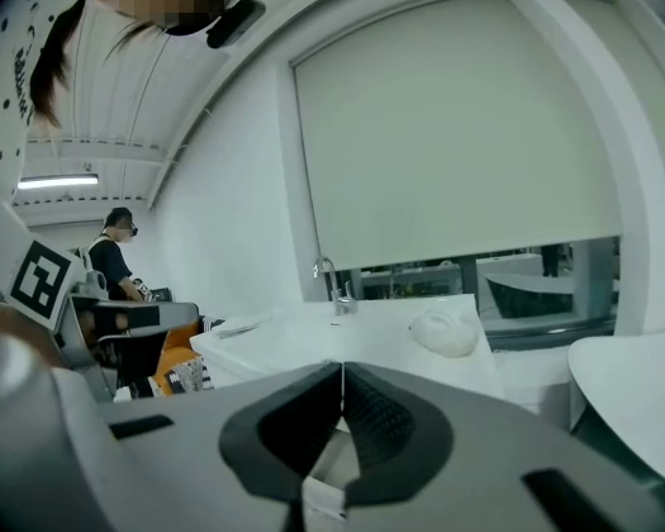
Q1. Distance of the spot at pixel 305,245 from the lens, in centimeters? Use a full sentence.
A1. The range from the camera to the spot at pixel 305,245 is 104.8 centimeters.

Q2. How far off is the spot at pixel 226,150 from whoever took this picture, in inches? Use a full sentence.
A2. The z-distance from the camera to the spot at pixel 226,150 is 49.9 inches.

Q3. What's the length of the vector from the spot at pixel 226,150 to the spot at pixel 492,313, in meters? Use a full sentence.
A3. The straight-line distance between the spot at pixel 226,150 and the spot at pixel 492,313 is 2.457 meters.

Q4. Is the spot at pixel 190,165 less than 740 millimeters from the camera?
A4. no

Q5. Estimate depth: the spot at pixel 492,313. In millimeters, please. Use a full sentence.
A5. Measured from the camera, the spot at pixel 492,313 is 1193 millimeters away.

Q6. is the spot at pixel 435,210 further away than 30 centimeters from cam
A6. yes

